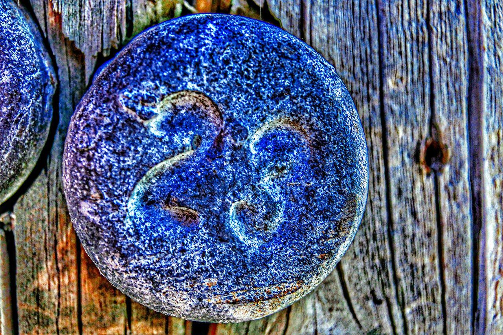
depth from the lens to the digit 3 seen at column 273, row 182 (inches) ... 7
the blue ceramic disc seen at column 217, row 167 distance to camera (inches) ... 7
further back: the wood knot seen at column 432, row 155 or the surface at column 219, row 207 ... wood knot seen at column 432, row 155
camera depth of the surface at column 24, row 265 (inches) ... 8
